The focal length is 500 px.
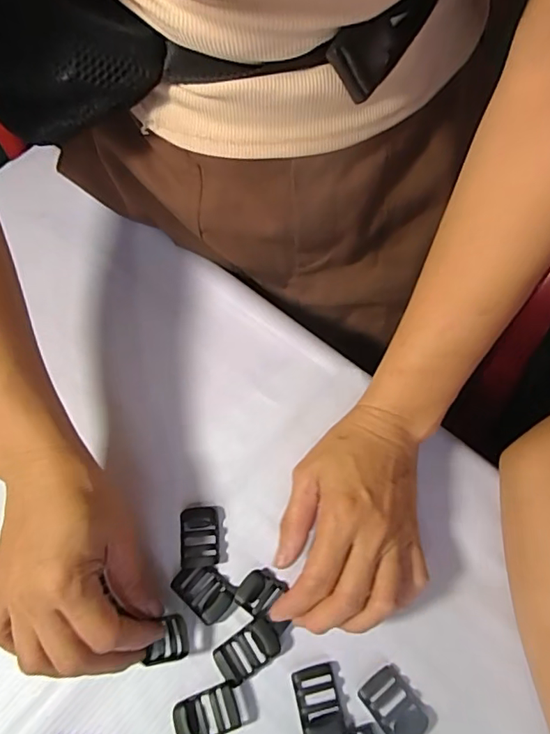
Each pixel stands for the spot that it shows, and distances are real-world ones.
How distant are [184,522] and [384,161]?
0.924 feet

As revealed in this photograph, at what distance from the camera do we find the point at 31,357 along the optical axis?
11.55 inches

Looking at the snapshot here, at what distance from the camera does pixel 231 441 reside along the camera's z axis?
0.360 m

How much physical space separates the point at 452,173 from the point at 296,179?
4.95 inches

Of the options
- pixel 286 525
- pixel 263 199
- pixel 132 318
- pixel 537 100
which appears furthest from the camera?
pixel 132 318

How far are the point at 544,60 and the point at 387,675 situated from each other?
0.334m

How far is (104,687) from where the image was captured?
0.296 metres

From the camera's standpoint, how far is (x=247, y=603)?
0.308 meters

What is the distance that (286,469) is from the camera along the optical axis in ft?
1.130

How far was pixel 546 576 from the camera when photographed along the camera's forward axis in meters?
0.273

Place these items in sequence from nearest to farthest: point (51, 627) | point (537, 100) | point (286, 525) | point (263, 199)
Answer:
point (537, 100) → point (51, 627) → point (286, 525) → point (263, 199)

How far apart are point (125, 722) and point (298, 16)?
392mm

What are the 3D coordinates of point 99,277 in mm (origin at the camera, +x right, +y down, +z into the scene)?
(-150, -76, 440)

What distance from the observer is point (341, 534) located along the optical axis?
0.875 ft

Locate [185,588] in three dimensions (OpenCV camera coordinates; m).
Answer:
(-0.056, 0.141, 0.313)

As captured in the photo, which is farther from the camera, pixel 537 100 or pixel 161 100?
pixel 161 100

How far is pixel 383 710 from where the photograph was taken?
279 millimetres

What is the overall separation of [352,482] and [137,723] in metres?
0.190

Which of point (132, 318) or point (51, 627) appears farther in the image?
point (132, 318)

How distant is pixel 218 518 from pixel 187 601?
5.5cm

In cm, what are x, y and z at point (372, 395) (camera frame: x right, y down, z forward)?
(6.0, 1.8, 30.3)

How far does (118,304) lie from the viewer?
418mm

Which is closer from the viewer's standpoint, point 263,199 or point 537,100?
point 537,100
